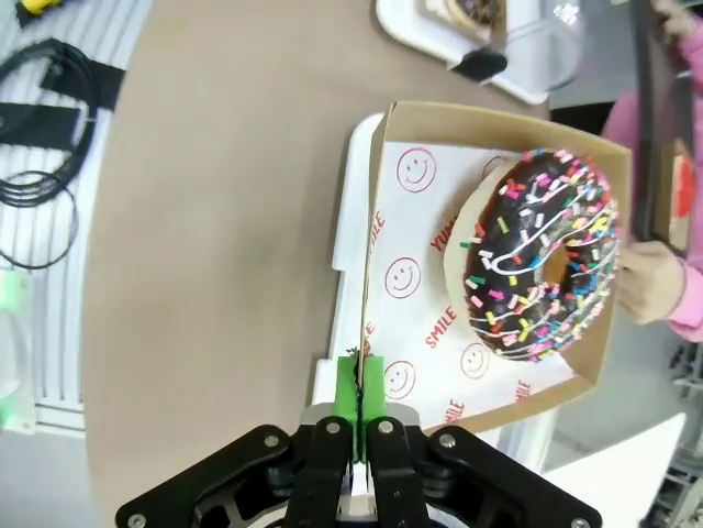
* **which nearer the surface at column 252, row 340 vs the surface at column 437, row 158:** the surface at column 437, row 158
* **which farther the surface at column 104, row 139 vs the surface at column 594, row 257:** the surface at column 104, row 139
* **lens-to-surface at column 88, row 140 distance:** 17 in
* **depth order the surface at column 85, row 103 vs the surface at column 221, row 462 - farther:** the surface at column 85, row 103
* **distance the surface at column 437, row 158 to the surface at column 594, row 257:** 4 in
